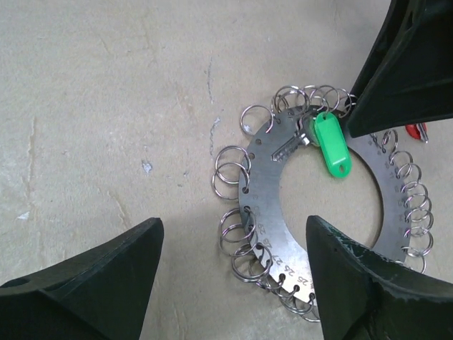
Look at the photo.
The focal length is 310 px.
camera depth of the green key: 216 millimeters.
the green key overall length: 48 millimeters.
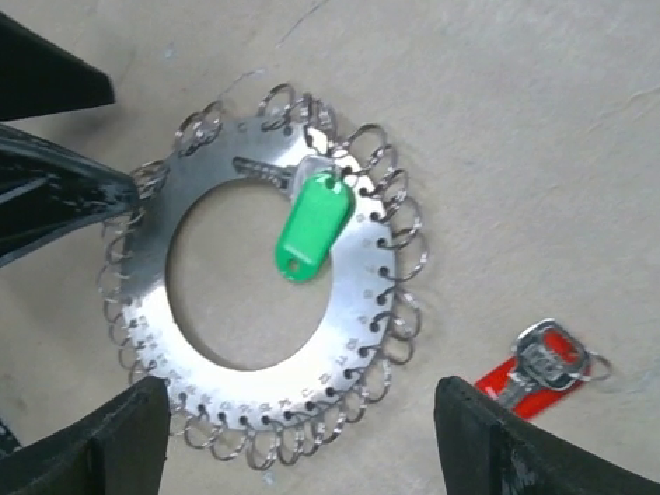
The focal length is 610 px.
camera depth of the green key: 251 millimeters.
